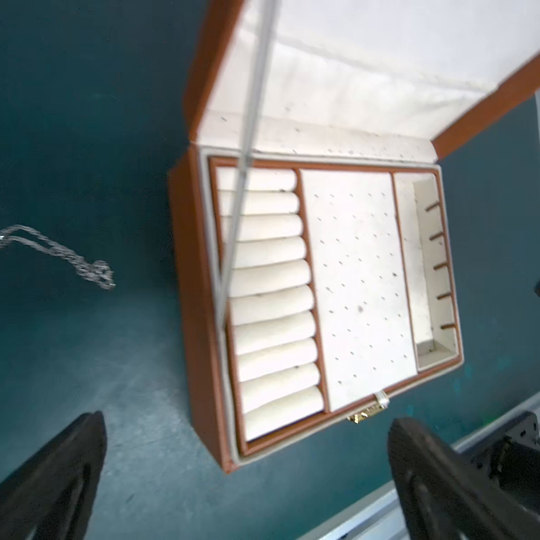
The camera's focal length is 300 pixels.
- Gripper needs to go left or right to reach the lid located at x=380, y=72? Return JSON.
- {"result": "right"}
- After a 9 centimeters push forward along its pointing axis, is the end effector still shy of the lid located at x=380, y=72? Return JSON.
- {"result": true}
